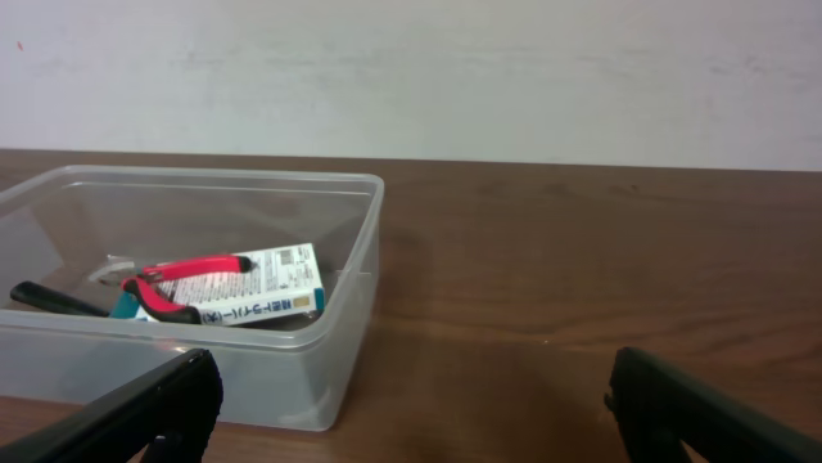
- required lateral move for the red-handled pliers: Left.
- the red-handled pliers forward distance from tips along the approach axis: 19.4cm.
- TCP lateral offset to the container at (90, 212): Left 30.5cm.
